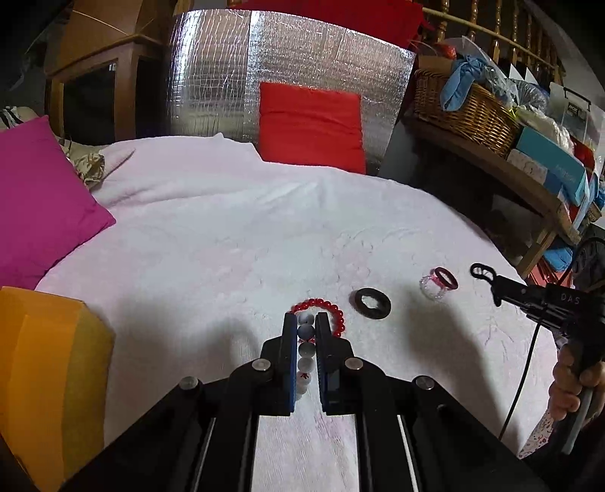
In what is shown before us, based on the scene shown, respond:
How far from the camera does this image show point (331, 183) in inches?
22.31

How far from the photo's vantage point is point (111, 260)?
0.830ft

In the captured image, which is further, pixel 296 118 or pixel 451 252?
pixel 296 118

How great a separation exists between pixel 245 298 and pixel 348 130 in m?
0.767

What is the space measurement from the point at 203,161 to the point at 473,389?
0.639 m

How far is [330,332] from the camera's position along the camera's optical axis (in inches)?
3.91

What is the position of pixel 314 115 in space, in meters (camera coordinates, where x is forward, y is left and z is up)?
(0.722, -0.043, 0.520)

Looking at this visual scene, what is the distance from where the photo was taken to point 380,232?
16.18 inches

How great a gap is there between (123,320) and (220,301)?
118mm

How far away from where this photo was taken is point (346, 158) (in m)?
0.761

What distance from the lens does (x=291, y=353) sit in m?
0.085

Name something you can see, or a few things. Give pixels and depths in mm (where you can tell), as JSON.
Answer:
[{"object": "black scrunchie", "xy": [373, 303], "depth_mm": 279}, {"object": "clear bead bracelet", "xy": [431, 290]}, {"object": "dark red bangle", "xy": [446, 278]}, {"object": "pale pink blanket", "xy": [227, 246], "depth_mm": 314}, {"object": "red bead bracelet", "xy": [334, 310]}, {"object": "white bead bracelet", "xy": [305, 350]}]

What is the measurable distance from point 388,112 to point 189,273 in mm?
1023

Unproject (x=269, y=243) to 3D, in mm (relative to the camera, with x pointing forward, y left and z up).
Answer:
(334, 48, 24)

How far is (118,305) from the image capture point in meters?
0.204

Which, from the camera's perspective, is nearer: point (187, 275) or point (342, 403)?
point (342, 403)

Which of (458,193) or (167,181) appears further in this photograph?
(458,193)

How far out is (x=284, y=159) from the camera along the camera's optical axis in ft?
2.262
